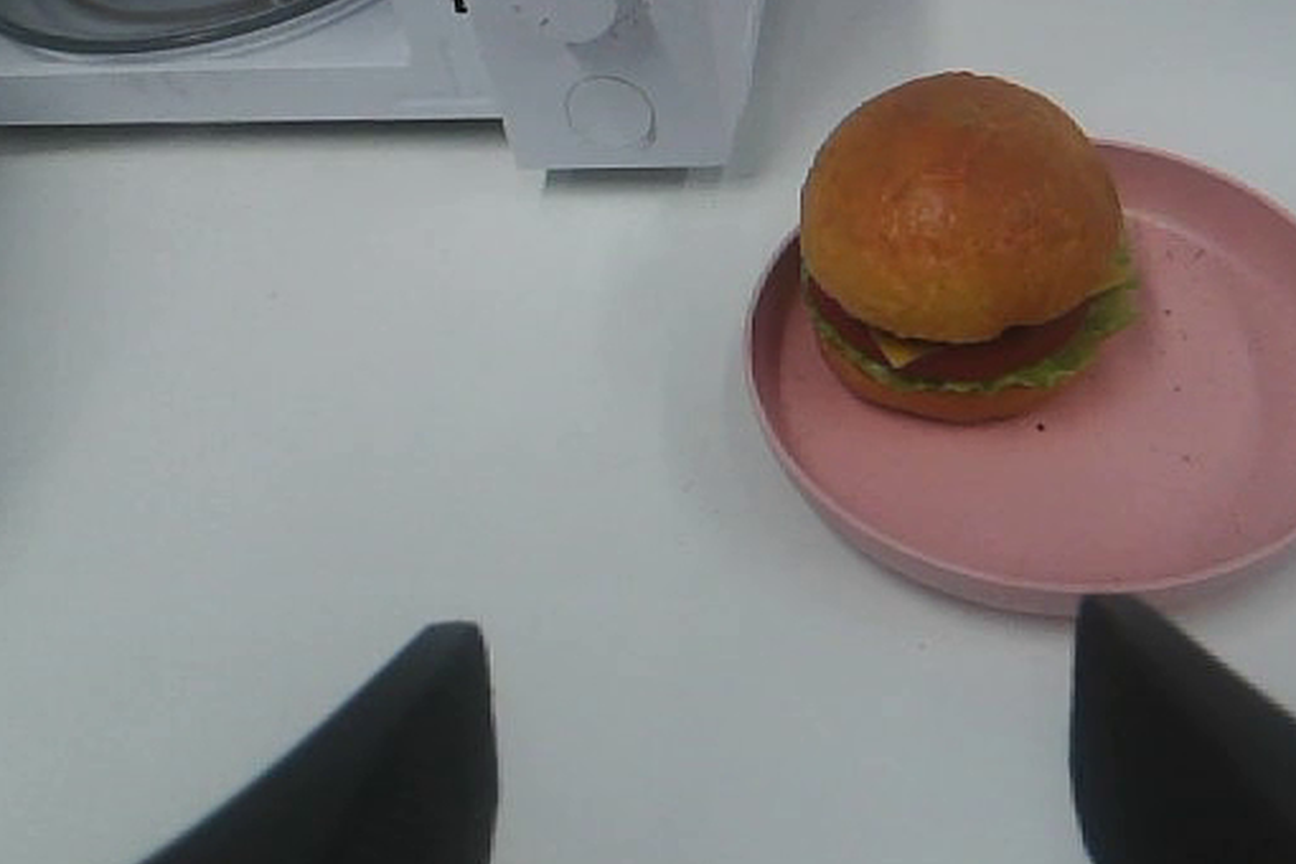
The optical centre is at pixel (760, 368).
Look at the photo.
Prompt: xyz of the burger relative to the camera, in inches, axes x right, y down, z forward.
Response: 2.4, -1.0, 15.1

